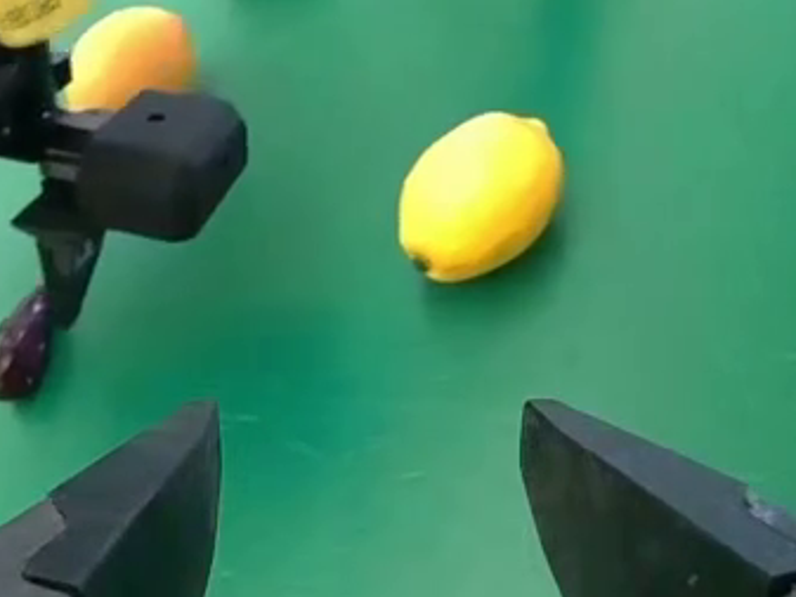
If a cover slid in from the right edge of the image, would the dark purple eggplant be hidden after or before the yellow fruit located at [480, 189]? after
Sliding the camera sideways to centre the dark purple eggplant, which way should it move, right or left? left
In top-left-origin pixel coordinates, would checking whether the y of the dark purple eggplant is below the y of the yellow fruit located at [480, 189] numerically return true? no
